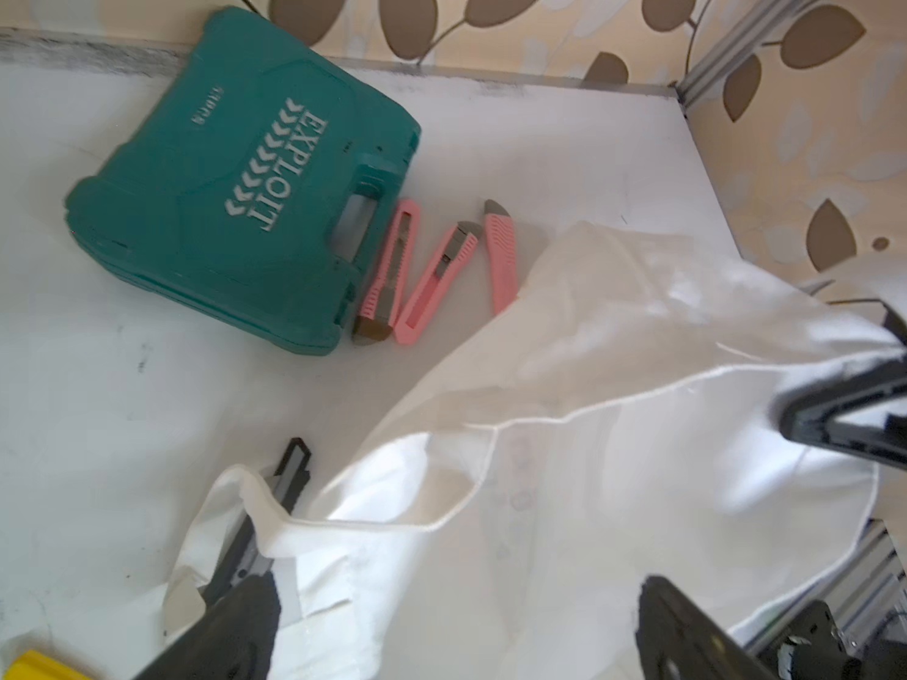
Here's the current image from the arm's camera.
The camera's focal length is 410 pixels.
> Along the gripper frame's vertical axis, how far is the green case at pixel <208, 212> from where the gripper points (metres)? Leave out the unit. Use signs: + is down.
-0.046
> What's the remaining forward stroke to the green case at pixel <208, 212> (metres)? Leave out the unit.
0.254
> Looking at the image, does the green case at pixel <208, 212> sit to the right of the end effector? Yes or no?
No
